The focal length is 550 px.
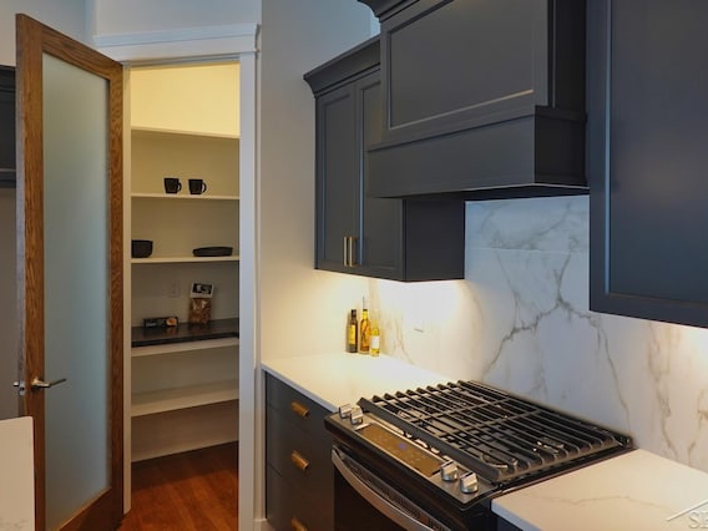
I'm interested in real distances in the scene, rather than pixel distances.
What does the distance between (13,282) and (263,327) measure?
175 cm

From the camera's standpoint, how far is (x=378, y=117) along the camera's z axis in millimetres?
2278

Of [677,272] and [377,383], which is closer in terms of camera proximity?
[677,272]

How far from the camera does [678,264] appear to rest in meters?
1.18

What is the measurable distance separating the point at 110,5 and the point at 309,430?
7.46 feet

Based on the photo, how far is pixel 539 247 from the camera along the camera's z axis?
6.27ft

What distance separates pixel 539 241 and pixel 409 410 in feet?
2.41

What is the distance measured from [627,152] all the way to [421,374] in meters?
1.41

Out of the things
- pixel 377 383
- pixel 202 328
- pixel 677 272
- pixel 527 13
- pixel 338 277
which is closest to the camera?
pixel 677 272

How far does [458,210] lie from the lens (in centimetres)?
226

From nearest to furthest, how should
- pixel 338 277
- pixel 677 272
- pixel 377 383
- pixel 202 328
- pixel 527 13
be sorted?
pixel 677 272 < pixel 527 13 < pixel 377 383 < pixel 338 277 < pixel 202 328

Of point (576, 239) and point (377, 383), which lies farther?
point (377, 383)

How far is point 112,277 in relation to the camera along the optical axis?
273 centimetres

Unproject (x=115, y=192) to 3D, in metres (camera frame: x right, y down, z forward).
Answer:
(-1.18, -0.36, 2.75)

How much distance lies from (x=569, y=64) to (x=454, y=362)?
4.33ft

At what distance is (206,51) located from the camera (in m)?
2.67

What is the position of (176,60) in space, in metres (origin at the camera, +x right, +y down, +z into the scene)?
(-0.88, -1.01, 2.75)

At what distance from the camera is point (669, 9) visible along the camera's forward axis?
46.9 inches

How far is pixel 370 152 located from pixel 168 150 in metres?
2.27

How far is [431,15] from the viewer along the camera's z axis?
5.59 feet

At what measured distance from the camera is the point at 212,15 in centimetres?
267

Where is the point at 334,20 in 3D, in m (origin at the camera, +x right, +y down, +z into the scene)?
(-0.10, -1.24, 2.79)

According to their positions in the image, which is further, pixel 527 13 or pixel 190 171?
pixel 190 171
